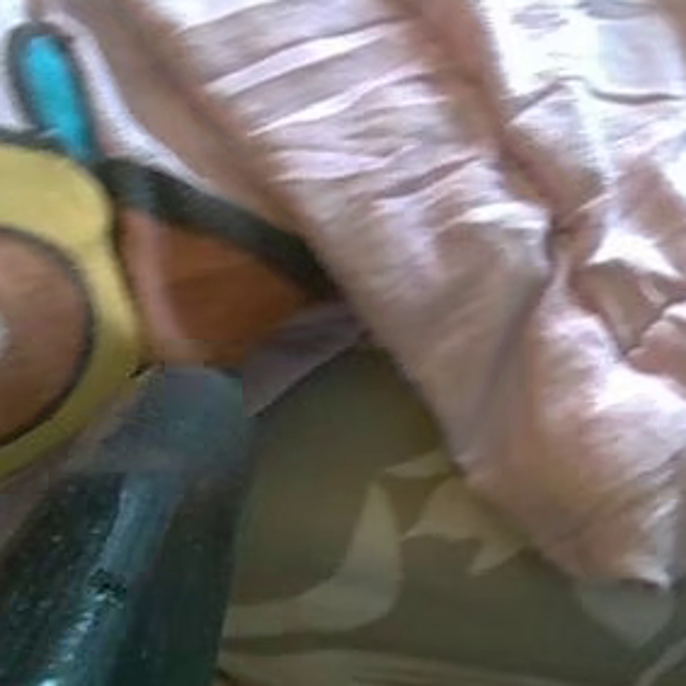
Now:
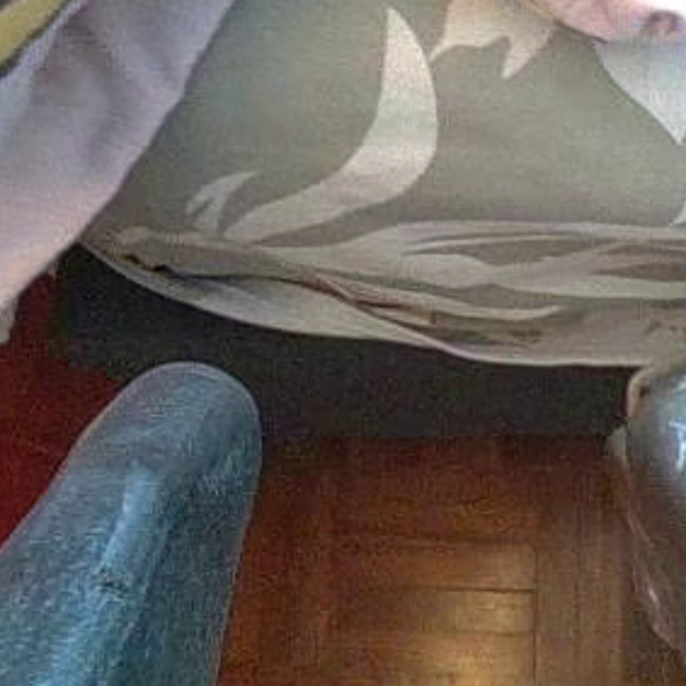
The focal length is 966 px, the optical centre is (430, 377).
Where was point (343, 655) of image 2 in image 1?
out of view
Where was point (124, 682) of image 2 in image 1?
on the gripper
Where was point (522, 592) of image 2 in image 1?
out of view
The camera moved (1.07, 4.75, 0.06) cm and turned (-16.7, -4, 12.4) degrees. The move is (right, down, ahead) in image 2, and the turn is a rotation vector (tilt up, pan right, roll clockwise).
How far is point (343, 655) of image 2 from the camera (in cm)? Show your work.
Same point in image 1: out of view, so can't triangulate
Depth by eye ≈ 63.4 cm
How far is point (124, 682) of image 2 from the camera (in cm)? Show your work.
Same point in image 1: it moves with the camera, so can't triangulate
Depth by eye ≈ 6.1 cm
